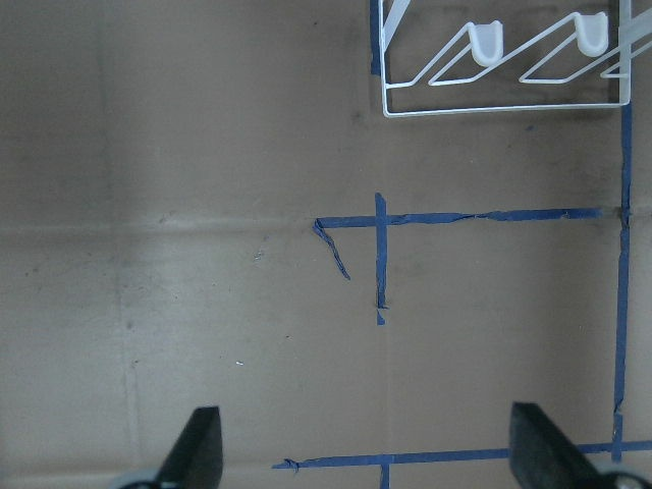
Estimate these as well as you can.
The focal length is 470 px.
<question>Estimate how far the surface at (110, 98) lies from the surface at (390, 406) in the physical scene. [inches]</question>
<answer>15.7 in</answer>
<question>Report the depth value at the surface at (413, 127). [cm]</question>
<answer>44.7 cm</answer>
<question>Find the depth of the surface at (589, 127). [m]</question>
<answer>0.451 m</answer>
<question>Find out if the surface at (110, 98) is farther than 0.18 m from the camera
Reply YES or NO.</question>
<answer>YES</answer>
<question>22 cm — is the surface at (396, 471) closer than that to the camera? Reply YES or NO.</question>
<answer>NO</answer>
